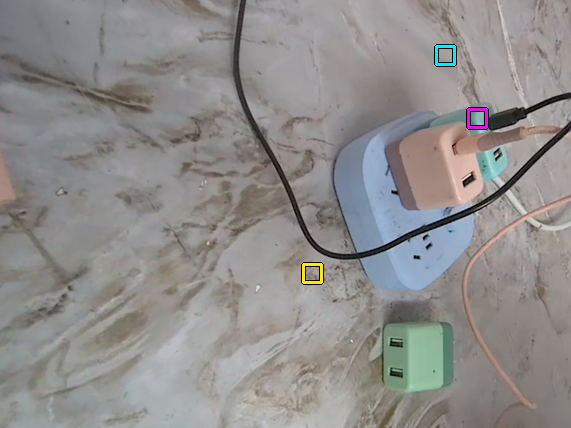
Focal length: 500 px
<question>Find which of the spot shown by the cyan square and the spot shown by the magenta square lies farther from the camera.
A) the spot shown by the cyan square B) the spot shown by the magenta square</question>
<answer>A</answer>
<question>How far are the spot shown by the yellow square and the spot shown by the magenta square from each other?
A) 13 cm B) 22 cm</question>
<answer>A</answer>
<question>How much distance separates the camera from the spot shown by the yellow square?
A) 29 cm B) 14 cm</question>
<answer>A</answer>
